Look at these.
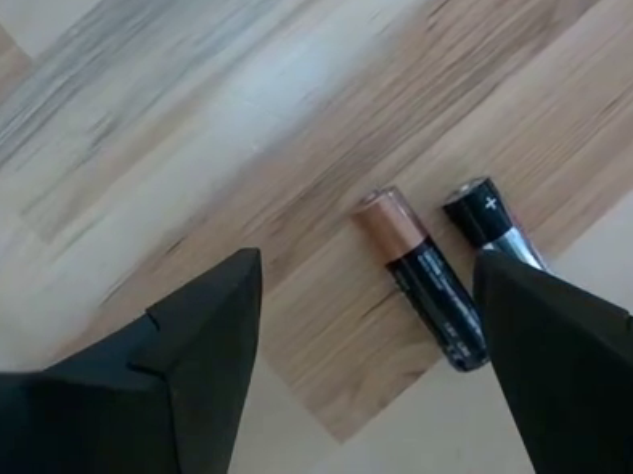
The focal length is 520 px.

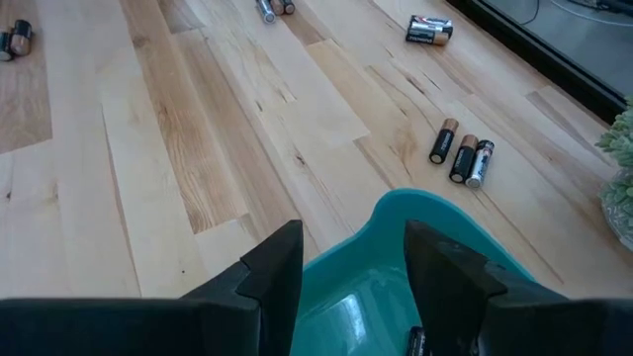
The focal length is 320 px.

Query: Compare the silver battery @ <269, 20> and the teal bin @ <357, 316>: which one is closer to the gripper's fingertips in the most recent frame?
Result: The teal bin.
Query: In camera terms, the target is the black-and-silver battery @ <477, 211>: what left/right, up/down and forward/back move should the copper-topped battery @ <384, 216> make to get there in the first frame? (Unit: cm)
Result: 2.3 cm right, then 0.1 cm up, then 0.2 cm back.
